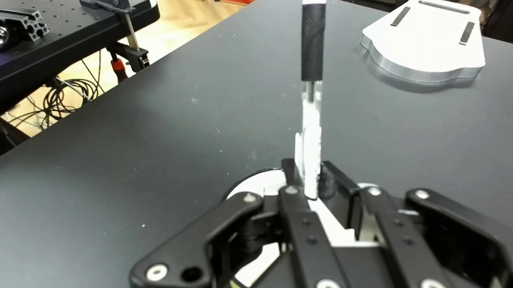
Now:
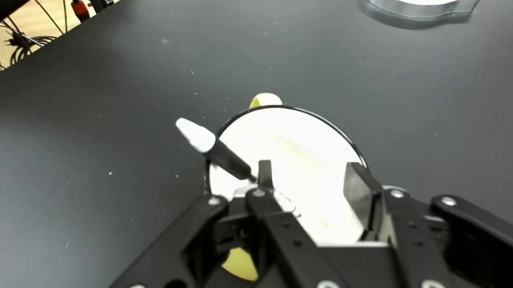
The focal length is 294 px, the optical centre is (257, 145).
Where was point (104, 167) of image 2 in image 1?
[137, 219]
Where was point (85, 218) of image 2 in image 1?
[120, 269]
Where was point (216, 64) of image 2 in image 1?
[239, 123]
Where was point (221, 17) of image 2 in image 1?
[245, 79]
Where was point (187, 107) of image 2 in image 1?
[213, 164]
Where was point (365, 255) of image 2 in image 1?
on the gripper
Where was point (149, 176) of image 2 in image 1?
[178, 230]
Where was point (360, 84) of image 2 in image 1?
[372, 145]
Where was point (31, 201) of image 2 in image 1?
[72, 250]
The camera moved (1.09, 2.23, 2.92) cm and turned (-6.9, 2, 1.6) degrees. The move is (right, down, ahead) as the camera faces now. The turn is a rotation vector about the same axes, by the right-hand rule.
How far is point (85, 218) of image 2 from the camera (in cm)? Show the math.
In image 1: (120, 269)
Lens distortion: small
Corrected for the turn = (120, 269) rotated by (6.9, -2, -1.6) degrees = (116, 235)
Disparity in x = 116 - 85 = 31 px
Pixels from centre = 116 - 257 = -141 px
Depth = (focal length × move right - pixels from centre × move ahead) / disparity = (294 × 1.09 - (-141) × 2.92) / 31 = (320.46 - (-411.72)) / 31 = 732.18 / 31 = 23.6 cm
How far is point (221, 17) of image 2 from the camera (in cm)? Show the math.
In image 1: (245, 79)
Lens distortion: small
Corrected for the turn = (245, 79) rotated by (6.9, -2, -1.6) degrees = (232, 41)
Disparity in y = 41 - 17 = 24 px
Pixels from centre = 41 - 145 = -104 px
Depth = (focal length × move down - pixels from centre × move ahead) / disparity = (294 × 2.23 - (-104) × 2.92) / 24 = (655.62 - (-303.68)) / 24 = 959.3 / 24 = 40.0 cm
